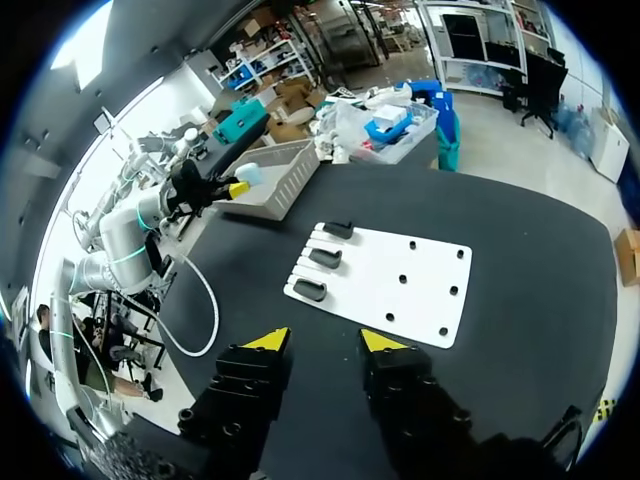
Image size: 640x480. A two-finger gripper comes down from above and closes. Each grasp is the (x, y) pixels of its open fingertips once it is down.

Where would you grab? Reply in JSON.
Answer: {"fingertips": [[308, 306], [320, 279]]}

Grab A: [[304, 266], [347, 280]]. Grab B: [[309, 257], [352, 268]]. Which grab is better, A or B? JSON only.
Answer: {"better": "B", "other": "slips"}

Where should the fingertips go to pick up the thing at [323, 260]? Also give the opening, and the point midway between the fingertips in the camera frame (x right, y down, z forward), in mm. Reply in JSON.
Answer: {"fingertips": [[324, 274], [334, 250]], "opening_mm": 47, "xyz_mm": [9, 19, 364]}

